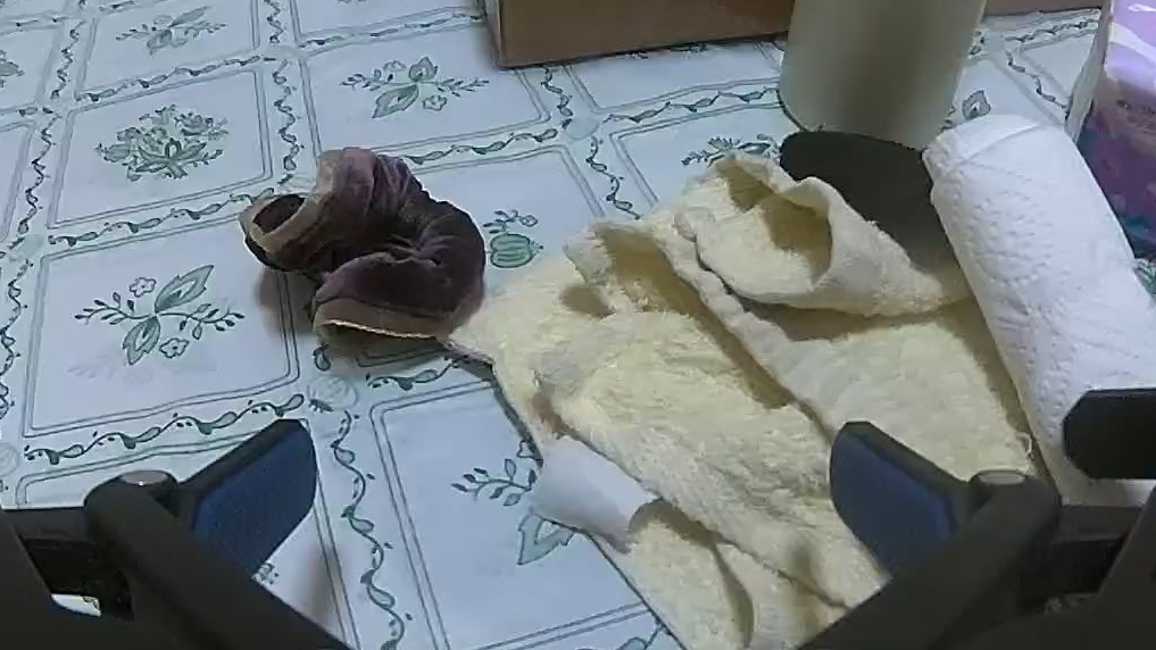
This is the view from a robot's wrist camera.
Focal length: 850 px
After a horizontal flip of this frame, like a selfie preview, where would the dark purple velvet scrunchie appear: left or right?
right
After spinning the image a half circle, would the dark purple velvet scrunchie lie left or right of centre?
right
